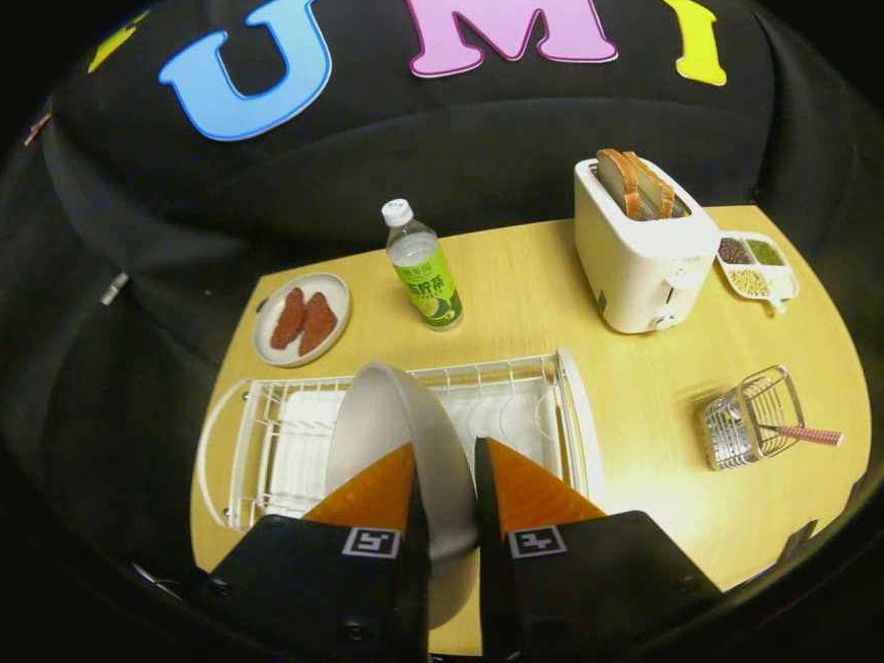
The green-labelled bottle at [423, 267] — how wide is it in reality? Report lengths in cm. approximately 6.0 cm
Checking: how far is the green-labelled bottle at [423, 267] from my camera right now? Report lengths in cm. approximately 36.4 cm
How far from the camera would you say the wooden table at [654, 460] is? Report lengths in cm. approximately 29.2 cm
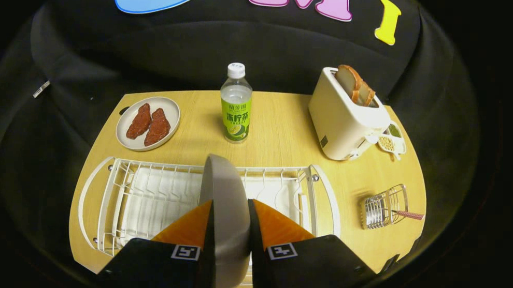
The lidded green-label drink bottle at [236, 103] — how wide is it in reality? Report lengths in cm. approximately 5.6 cm
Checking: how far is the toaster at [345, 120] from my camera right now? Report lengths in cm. approximately 28.7 cm
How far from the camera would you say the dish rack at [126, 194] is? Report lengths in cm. approximately 30.7 cm
